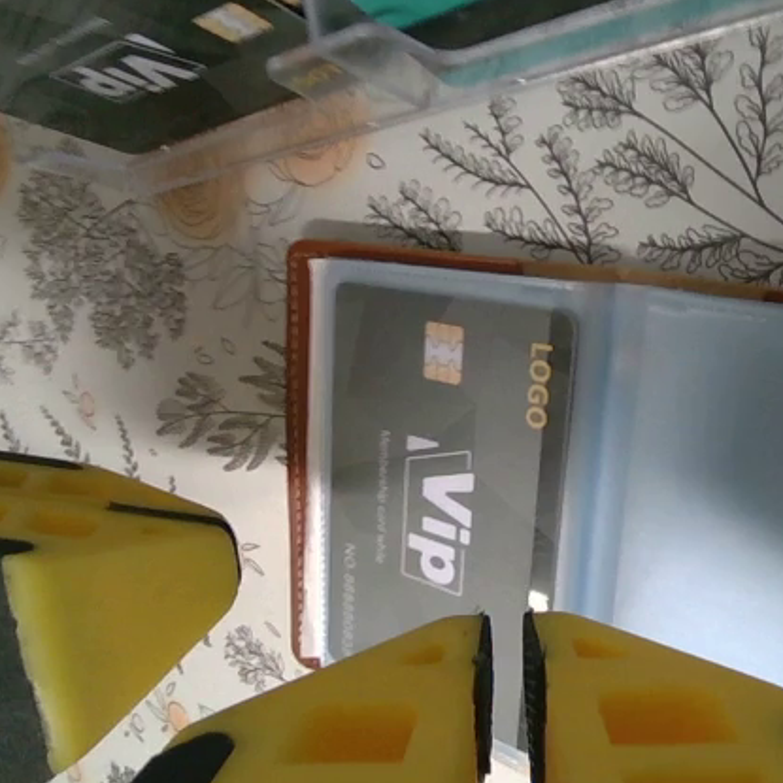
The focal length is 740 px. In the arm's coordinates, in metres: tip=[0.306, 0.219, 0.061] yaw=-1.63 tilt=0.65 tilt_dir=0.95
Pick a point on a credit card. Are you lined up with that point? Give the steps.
Credit card: at (449, 399)
Where the gripper would land if it went straight down: (625, 554)
Error right in the image ≈ -0.034 m
Error up in the image ≈ 0.024 m
Image right, in the arm's axes = (cos(yaw), sin(yaw)) = (cos(-1.63), sin(-1.63)) = (-0.059, -0.998)
Image up, in the arm's axes = (-sin(yaw), cos(yaw)) = (0.998, -0.059)
Move = error right · image right + error up · image up = -0.034 · (-0.059, -0.998) + 0.024 · (0.998, -0.059) = (0.026, 0.033) m
New position = tip + move = (0.306, 0.219) + (0.026, 0.033) = (0.332, 0.252) m
Distance to move = √(0.026² + 0.033²) = 0.042 m
Lined up (within 0.02 m)? 0.042 ≥ 0.02, so no
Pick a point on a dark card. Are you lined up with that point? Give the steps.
Dark card: at (131, 46)
Where the gripper would land if it went straight down: (625, 554)
Error right in the image ≈ -0.080 m
Error up in the image ≈ 0.089 m
Image right, in the arm's axes = (cos(yaw), sin(yaw)) = (cos(-1.63), sin(-1.63)) = (-0.059, -0.998)
Image up, in the arm's axes = (-sin(yaw), cos(yaw)) = (0.998, -0.059)
Move = error right · image right + error up · image up = -0.080 · (-0.059, -0.998) + 0.089 · (0.998, -0.059) = (0.094, 0.075) m
New position = tip + move = (0.306, 0.219) + (0.094, 0.075) = (0.400, 0.294) m
Distance to move = √(0.094² + 0.075²) = 0.120 m
Lined up (within 0.02 m)? 0.120 ≥ 0.02, so no
